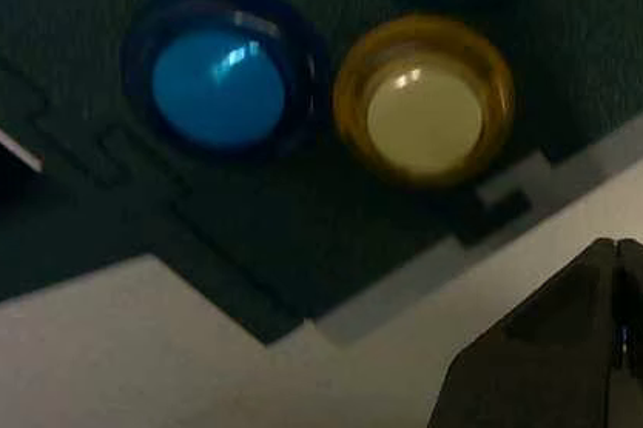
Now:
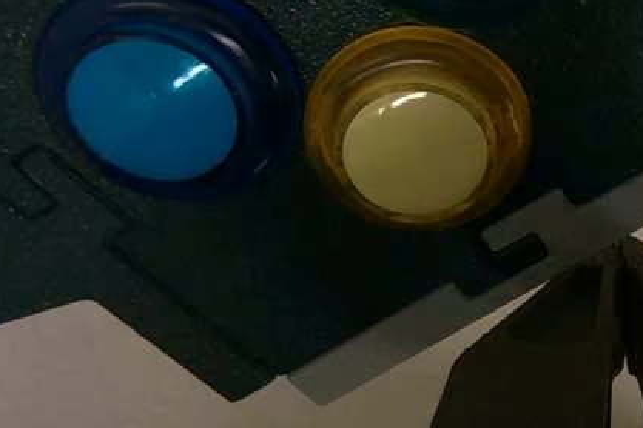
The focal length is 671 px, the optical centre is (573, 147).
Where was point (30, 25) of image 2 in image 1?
moved
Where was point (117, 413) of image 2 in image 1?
[4, 340]
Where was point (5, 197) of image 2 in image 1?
moved
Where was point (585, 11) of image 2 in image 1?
moved
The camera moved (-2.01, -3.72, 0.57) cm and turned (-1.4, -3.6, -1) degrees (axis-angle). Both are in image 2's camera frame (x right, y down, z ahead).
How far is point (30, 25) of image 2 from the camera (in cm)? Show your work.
Same point in image 1: it moved, so can't triangulate
Estimated depth ≈ 8.9 cm
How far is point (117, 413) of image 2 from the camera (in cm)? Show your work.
Same point in image 1: (4, 340)
Lens distortion: too large to triangulate
Estimated depth ≈ 23.2 cm
